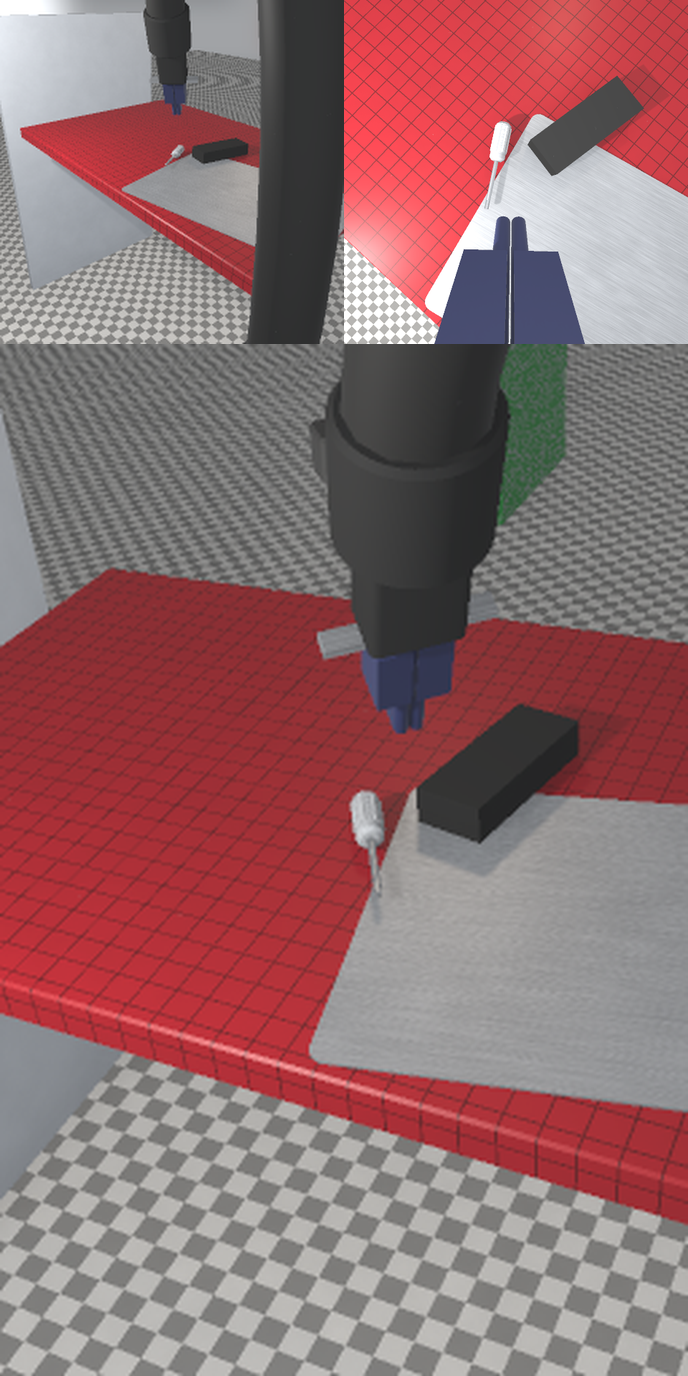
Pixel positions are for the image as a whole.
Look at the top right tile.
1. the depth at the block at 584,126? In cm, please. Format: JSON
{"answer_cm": 23.1}
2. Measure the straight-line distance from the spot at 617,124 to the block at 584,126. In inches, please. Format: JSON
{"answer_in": 1.4}
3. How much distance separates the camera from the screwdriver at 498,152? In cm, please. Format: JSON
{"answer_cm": 23.0}
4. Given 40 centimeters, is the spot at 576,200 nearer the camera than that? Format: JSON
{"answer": true}
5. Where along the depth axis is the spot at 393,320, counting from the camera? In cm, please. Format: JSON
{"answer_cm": 77.8}
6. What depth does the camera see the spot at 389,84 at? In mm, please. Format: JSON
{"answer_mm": 247}
